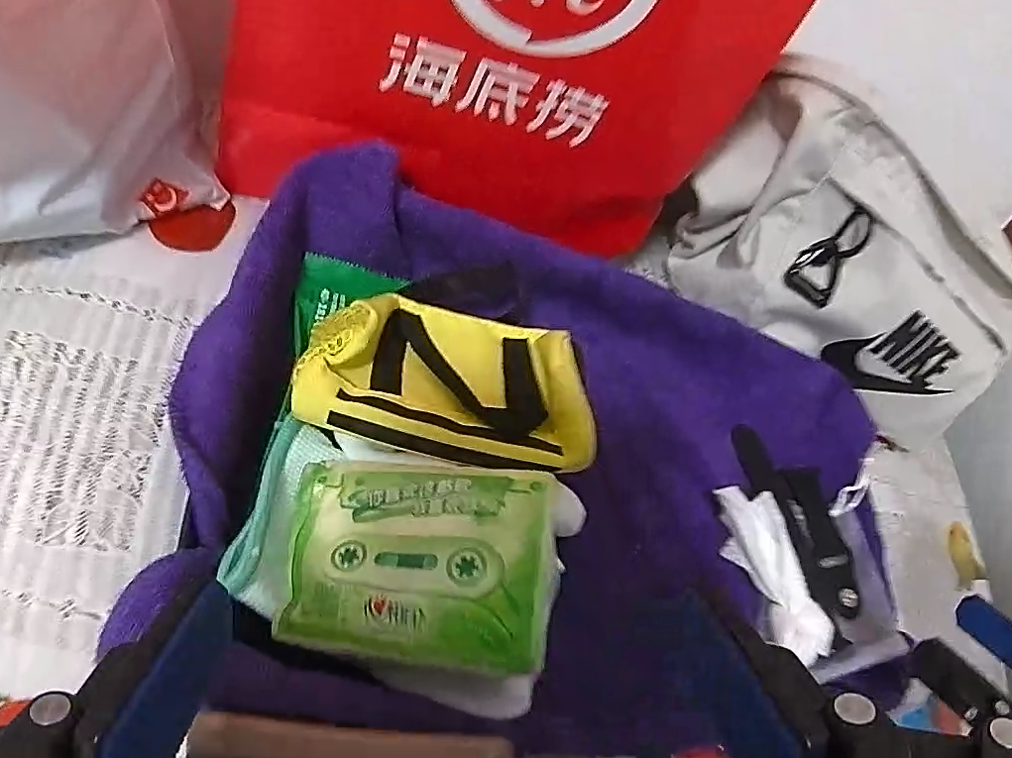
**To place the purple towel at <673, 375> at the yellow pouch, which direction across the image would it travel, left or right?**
left

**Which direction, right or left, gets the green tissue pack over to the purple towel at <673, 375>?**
right

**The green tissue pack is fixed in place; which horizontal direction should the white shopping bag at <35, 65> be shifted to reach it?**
right

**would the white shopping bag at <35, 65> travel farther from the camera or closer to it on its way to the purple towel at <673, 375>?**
farther

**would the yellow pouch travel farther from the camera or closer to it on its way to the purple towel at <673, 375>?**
farther

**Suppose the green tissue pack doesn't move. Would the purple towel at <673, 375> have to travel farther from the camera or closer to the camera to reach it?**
closer

